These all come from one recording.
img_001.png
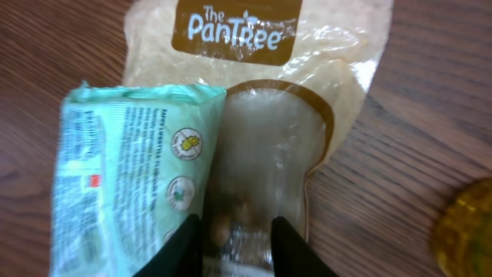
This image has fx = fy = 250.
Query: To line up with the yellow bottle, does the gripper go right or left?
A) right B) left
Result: A
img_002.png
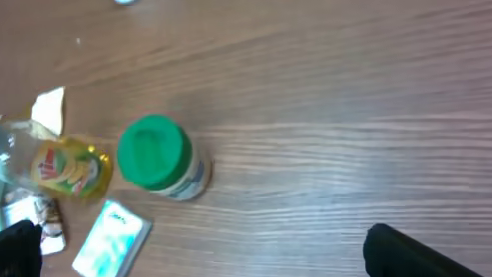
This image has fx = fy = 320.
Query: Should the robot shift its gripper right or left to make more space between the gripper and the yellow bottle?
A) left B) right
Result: B
